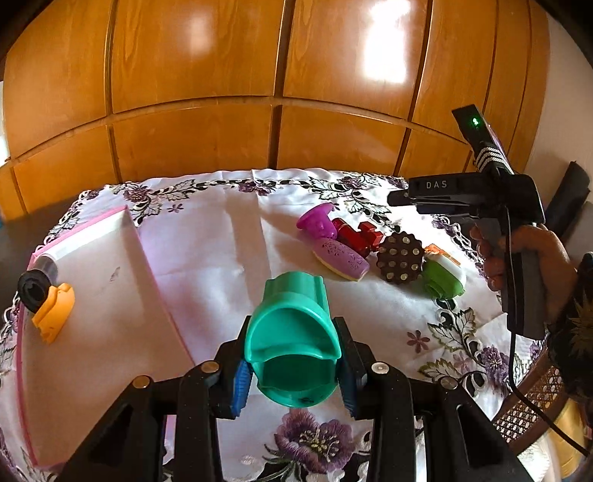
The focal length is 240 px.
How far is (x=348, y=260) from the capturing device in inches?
10.35

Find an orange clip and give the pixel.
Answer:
(54,312)

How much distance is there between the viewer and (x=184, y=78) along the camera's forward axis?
0.362 meters

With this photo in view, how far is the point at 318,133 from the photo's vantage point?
540mm

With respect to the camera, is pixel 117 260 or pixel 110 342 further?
pixel 117 260

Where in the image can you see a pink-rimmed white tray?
(85, 284)

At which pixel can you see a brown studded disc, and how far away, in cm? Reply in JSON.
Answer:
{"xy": [401, 258], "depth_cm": 25.8}

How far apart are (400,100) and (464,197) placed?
0.536 m

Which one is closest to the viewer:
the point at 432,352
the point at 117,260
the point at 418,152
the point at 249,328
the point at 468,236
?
the point at 249,328

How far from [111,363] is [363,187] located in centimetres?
52.5

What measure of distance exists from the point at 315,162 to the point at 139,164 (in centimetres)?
43.6

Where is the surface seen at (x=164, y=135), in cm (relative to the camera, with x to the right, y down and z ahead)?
(-28.8, -23.9, 42.5)

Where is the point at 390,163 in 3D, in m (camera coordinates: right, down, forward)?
(0.286, -0.240, 0.653)

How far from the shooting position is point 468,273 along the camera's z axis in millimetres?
313

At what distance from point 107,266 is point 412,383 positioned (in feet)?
1.039

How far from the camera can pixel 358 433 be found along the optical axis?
12.8cm

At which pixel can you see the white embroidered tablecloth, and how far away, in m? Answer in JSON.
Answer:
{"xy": [227, 269], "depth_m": 0.252}

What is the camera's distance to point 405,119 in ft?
1.879

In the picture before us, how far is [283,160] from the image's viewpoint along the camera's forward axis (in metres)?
0.561

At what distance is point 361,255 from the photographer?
0.983 feet

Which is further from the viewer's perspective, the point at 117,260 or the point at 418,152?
the point at 418,152
